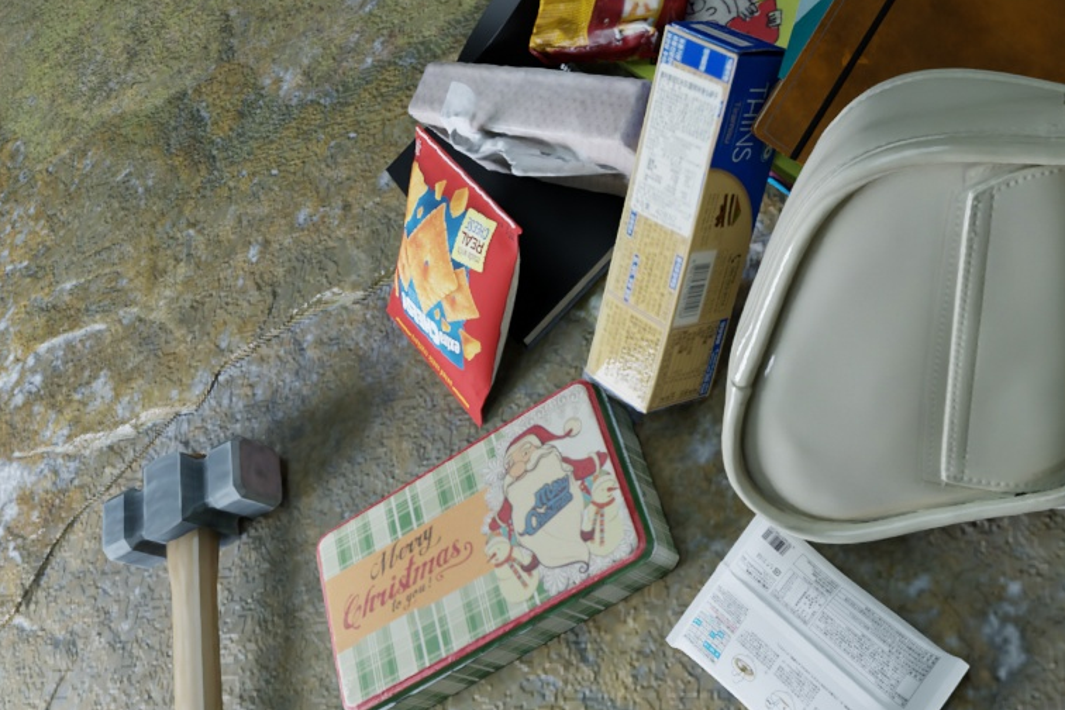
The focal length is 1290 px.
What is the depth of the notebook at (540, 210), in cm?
86.7
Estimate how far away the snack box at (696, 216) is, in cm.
69.8
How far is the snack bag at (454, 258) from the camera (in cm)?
80.9
